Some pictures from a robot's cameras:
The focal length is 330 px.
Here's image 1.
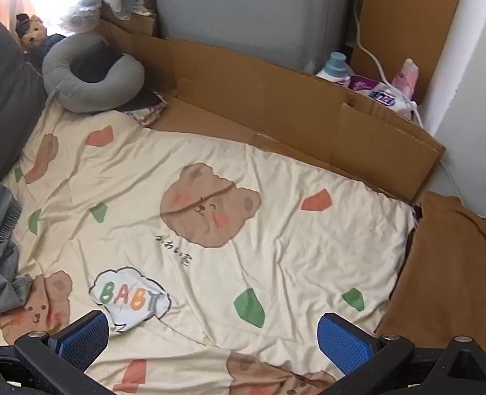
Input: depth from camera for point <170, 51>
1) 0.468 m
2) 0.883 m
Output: 2
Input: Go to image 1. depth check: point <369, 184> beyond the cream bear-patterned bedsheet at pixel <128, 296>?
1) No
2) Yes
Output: 2
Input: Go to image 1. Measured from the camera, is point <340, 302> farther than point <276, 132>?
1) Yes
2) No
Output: 2
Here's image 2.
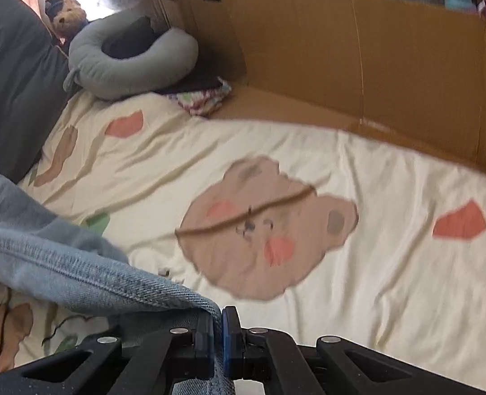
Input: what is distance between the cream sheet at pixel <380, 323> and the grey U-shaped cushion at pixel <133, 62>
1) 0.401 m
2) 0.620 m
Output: 2
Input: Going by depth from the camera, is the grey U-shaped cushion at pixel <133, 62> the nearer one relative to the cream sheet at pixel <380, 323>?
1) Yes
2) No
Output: 2
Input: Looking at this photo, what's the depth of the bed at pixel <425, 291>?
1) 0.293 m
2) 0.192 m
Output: 1
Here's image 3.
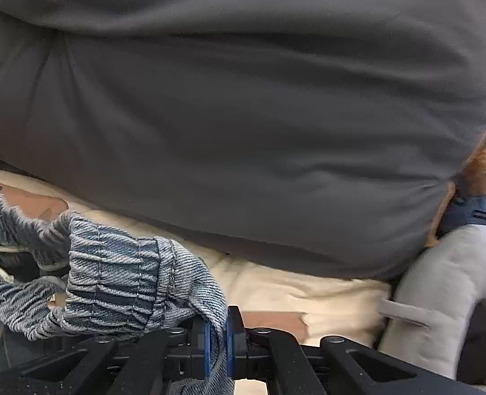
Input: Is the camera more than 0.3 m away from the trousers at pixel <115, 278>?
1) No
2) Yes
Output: 1
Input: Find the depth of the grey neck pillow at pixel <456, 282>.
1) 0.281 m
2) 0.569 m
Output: 1
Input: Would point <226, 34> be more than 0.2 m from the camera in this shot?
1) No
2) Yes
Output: 2
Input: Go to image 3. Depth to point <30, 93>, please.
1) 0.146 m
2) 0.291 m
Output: 2
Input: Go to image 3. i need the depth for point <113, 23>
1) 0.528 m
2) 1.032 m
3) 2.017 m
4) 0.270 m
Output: 4
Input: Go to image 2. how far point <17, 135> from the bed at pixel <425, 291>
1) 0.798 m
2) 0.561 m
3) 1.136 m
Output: 1
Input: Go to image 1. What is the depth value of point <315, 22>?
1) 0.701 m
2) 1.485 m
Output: 1
